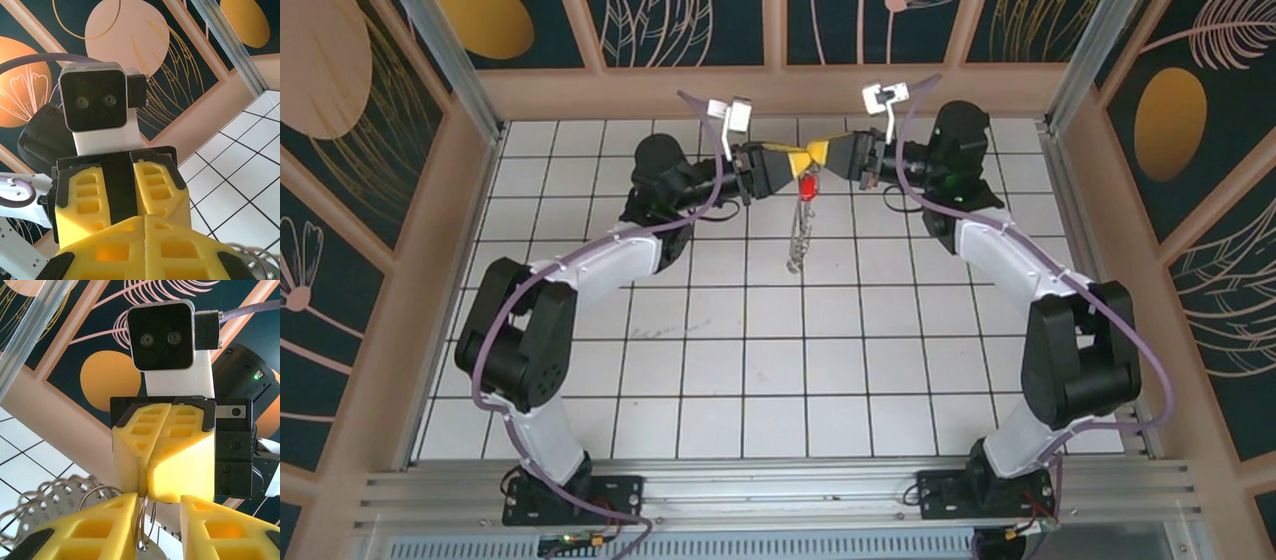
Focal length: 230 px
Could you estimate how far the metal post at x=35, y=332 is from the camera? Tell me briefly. About 25.8 inches.
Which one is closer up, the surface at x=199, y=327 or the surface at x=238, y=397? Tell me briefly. The surface at x=199, y=327 is closest.
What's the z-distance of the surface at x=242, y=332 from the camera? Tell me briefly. Roughly 23.4 inches from the viewpoint.
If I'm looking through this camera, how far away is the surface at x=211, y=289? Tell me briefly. That's 22.9 inches.
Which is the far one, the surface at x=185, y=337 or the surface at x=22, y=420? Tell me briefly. The surface at x=22, y=420 lies farther out.
